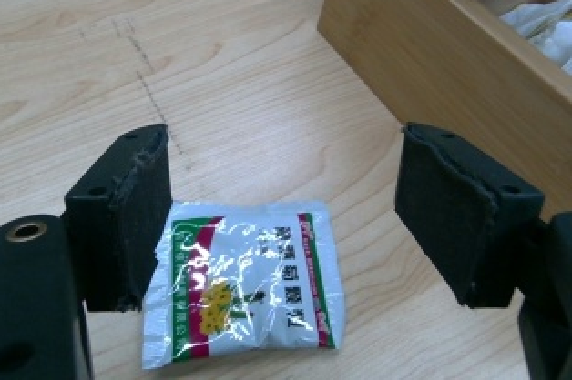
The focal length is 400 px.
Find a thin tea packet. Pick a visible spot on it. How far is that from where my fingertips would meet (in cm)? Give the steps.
Where the fingertips would meet: pixel (276, 145), depth ≈ 10.8 cm
Thin tea packet: pixel (246, 293), depth ≈ 15.9 cm
Ahead = object depth − fingertip depth = 15.9 − 10.8 = 5.1 cm
Right of the fingertips ≈ -0.9 cm
Down from the fingertips ≈ 5.8 cm
Straight-line distance = √(ahead² + right² + down²) = √(5.1² + (-0.9)² + 5.8²) = 7.8 cm
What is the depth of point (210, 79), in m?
0.232
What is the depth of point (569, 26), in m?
0.181
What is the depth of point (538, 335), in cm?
6.7
